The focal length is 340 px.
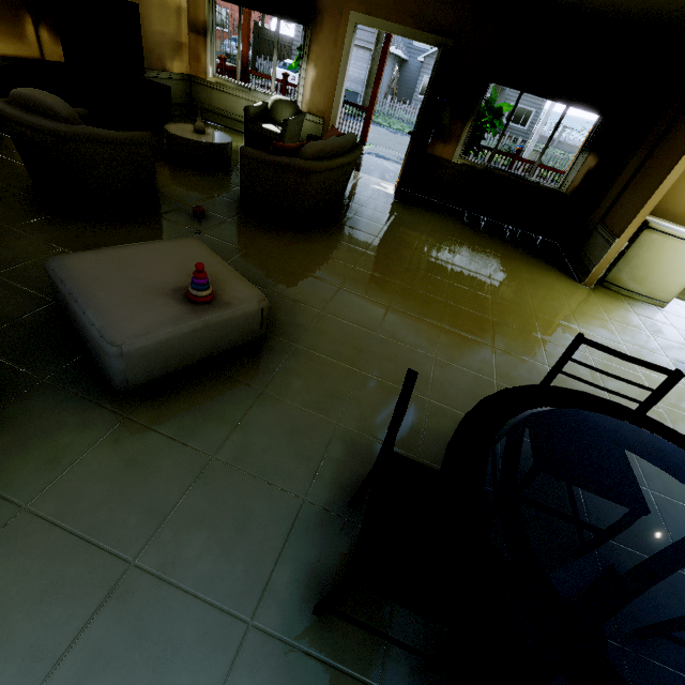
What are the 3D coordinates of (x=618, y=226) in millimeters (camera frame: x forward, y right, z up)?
(4594, 3697, 1558)

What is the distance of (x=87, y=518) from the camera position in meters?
1.37

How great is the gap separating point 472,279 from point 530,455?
2.44m

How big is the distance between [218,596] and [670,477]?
2899 mm

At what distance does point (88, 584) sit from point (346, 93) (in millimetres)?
28299

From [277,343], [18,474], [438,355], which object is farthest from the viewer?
[438,355]

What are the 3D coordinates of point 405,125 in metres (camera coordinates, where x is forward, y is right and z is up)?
(20.47, 3.74, 12.95)

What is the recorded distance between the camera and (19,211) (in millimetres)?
2930

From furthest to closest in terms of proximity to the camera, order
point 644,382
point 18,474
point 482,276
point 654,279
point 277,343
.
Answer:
point 654,279
point 482,276
point 644,382
point 277,343
point 18,474

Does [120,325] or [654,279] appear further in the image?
[654,279]

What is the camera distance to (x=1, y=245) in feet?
8.30

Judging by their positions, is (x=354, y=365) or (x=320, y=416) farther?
(x=354, y=365)

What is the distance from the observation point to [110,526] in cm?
137

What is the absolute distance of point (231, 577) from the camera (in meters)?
1.34

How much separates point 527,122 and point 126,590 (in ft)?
119

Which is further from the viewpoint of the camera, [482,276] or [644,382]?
[482,276]

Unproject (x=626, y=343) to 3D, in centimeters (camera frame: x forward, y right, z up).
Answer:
(379, 314, -1)

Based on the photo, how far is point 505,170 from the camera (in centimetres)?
604

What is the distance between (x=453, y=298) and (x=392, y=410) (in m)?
1.88

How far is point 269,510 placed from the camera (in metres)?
1.56

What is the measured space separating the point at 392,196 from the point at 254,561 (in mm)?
5972

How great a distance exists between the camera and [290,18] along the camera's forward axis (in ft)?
18.7

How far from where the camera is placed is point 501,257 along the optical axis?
16.3 feet
